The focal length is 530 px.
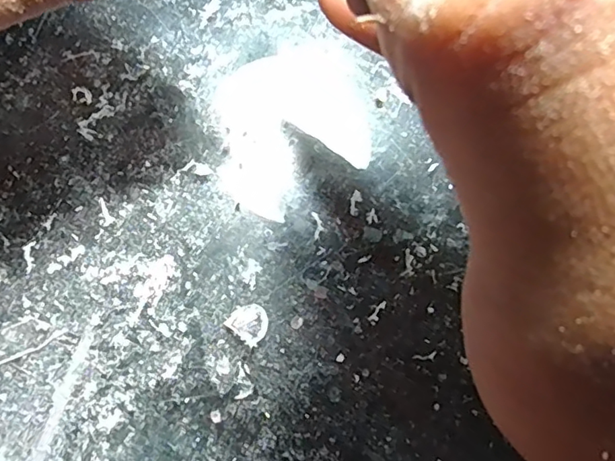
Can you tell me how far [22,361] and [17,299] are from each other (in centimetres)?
2.0

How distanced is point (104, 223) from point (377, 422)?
0.356 ft

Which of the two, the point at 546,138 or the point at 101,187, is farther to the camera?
the point at 101,187

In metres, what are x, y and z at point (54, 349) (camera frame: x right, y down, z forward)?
(-0.080, 0.038, 0.162)

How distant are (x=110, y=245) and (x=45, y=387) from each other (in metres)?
0.048

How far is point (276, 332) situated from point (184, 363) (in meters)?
0.031

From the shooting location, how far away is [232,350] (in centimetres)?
16.9

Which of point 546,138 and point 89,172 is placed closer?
point 546,138

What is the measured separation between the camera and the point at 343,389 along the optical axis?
0.171 meters

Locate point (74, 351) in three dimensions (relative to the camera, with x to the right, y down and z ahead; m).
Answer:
(-0.074, 0.038, 0.163)

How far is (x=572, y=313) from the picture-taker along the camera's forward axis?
57 millimetres

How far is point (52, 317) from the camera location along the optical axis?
0.537ft

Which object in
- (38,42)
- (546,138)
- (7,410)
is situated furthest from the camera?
(38,42)

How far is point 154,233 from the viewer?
17.3 centimetres

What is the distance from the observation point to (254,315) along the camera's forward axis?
17.1 centimetres

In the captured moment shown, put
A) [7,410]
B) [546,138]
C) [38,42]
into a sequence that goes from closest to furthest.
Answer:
[546,138]
[7,410]
[38,42]

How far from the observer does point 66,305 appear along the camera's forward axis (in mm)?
165

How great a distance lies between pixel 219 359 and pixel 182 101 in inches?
3.51

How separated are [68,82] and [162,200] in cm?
5.5

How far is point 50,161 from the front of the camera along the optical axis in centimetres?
17.3

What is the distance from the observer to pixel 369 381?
0.563ft

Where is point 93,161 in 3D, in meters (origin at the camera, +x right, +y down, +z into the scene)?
(-0.074, -0.024, 0.175)
